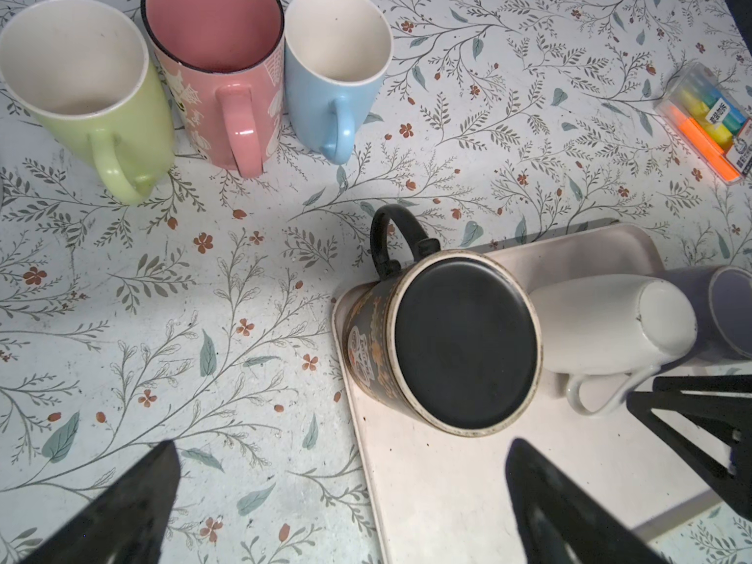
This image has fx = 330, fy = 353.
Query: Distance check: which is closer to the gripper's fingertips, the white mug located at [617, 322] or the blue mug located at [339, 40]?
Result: the white mug
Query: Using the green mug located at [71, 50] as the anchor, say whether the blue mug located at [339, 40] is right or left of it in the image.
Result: right
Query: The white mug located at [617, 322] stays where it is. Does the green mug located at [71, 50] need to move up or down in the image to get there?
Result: down
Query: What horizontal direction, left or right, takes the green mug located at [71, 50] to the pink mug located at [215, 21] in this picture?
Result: right
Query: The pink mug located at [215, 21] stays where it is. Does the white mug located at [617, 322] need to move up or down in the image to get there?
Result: up
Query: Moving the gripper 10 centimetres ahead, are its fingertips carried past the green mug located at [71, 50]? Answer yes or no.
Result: no
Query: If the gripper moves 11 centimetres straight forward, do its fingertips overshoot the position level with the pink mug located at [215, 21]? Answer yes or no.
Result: no
